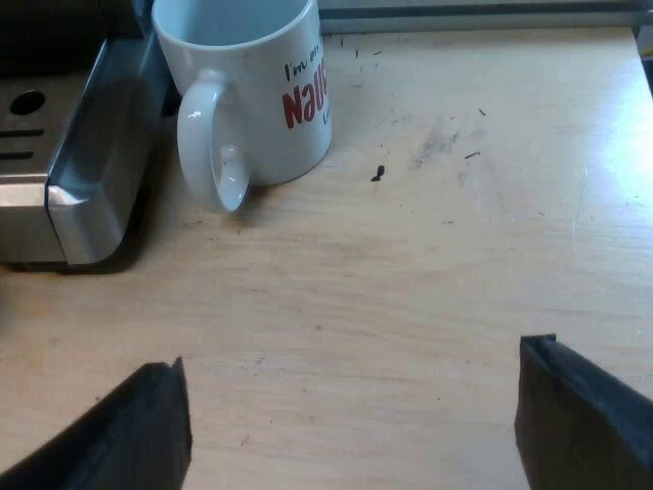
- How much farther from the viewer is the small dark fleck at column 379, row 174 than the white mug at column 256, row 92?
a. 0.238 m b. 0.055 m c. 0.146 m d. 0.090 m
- b
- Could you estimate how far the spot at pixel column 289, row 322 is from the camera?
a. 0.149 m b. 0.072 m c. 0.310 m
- c
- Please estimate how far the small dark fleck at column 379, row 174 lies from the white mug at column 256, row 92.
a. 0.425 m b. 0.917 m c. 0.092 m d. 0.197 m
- c
